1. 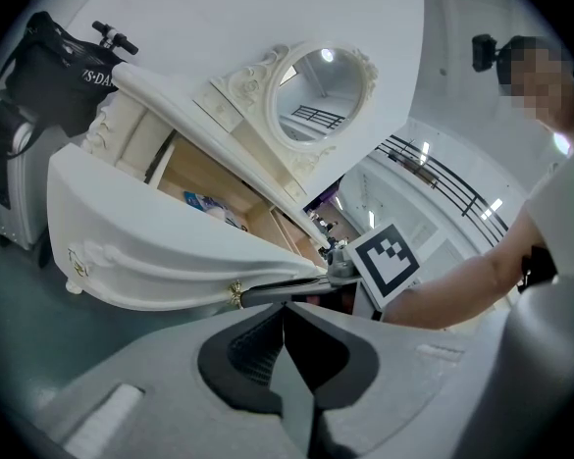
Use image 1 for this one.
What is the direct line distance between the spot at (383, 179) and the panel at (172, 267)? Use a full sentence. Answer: In the real scene, the spot at (383, 179) and the panel at (172, 267) are separated by 3335mm, point to point.
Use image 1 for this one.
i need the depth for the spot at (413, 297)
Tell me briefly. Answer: The camera is separated from the spot at (413, 297) by 130mm.
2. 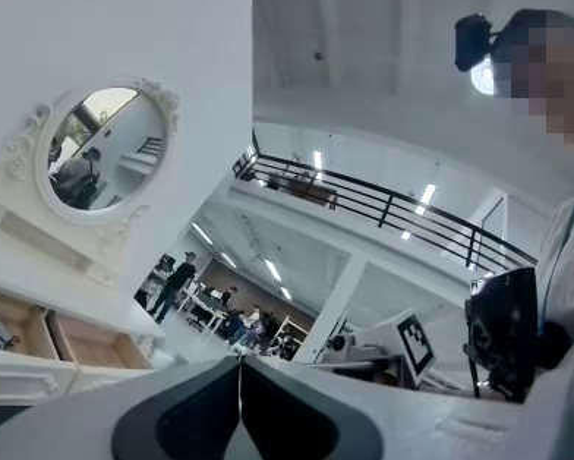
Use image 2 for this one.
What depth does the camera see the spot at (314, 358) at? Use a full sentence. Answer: The distance from the camera to the spot at (314, 358) is 2102mm.
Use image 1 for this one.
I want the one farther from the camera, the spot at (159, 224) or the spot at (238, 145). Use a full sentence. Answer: Of the pair the spot at (159, 224) and the spot at (238, 145), the one farther out is the spot at (238, 145).
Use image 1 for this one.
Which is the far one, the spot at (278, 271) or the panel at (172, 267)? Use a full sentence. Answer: Between the panel at (172, 267) and the spot at (278, 271), the one that lies farther from the camera is the spot at (278, 271).
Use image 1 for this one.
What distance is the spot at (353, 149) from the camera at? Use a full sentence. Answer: The range from the camera to the spot at (353, 149) is 903mm.
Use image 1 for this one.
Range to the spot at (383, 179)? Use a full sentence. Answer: The distance from the camera to the spot at (383, 179) is 2568mm.
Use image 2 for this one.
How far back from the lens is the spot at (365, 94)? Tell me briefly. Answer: The depth of the spot at (365, 94) is 3977mm.
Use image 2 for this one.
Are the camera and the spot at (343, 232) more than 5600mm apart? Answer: No
